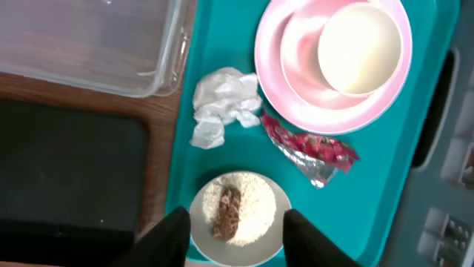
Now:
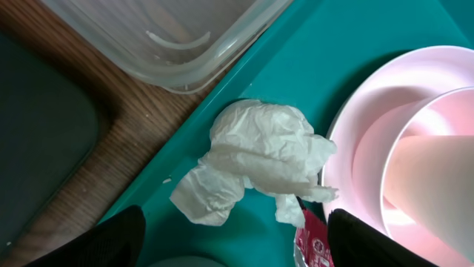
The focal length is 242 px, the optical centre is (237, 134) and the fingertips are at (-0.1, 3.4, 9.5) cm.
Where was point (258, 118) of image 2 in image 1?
[207, 84]
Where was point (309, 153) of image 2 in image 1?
[241, 87]
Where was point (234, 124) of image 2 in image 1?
[199, 93]
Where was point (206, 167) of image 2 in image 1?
[201, 122]
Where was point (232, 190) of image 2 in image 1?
[217, 125]
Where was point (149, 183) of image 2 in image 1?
[182, 147]
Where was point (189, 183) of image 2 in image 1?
[197, 133]
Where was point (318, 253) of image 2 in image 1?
[279, 133]
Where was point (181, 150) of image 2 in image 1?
[186, 121]
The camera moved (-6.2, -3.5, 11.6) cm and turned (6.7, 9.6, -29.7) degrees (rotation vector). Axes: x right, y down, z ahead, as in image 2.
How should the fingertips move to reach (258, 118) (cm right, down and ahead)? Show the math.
In image 1: (207, 84)
Lens distortion: small
Corrected for the turn = (207, 84) rotated by (-6.7, -9.6, 29.7) degrees = (190, 92)
Parallax in x = 190 - 258 = -68 px
Pixels from centre = 190 - 237 = -47 px
Depth = (focal length · move right - pixels from centre · move ahead) / parallax = (242 · (-6.2) - (-47) · 11.6) / (-68) = (-1500.4 - (-545.2)) / (-68) = -955.2 / (-68) = 14.0 cm
Right of the camera = (x - centre x) · depth / focal length = (258 - 237) · 14.0 / 242 = 1.2 cm
Down from the camera = (y - centre y) · depth / focal length = (118 - 134) · 14.0 / 242 = -0.9 cm
From the fingertips = (right, down, depth) - fingertips = (1.2, -0.9, 14.0) - (-0.1, 3.4, 9.5) = (1.3, -4.3, 4.5) cm
Between the fingers? no
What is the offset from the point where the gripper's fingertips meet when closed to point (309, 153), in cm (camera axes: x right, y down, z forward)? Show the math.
In image 1: (241, 87)
Lens distortion: small
Corrected for the turn = (241, 87) rotated by (-6.7, -9.6, 29.7) degrees = (218, 112)
Parallax in x = 218 - 309 = -91 px
Pixels from centre = 218 - 237 = -19 px
Depth = (focal length · move right - pixels from centre · move ahead) / parallax = (242 · (-6.2) - (-19) · 11.6) / (-91) = (-1500.4 - (-220.4)) / (-91) = -1280 / (-91) = 14.1 cm
Right of the camera = (x - centre x) · depth / focal length = (309 - 237) · 14.1 / 242 = 4.2 cm
Down from the camera = (y - centre y) · depth / focal length = (153 - 134) · 14.1 / 242 = 1.1 cm
From the fingertips = (right, down, depth) - fingertips = (4.2, 1.1, 14.1) - (-0.1, 3.4, 9.5) = (4.3, -2.3, 4.6) cm
Between the fingers? no
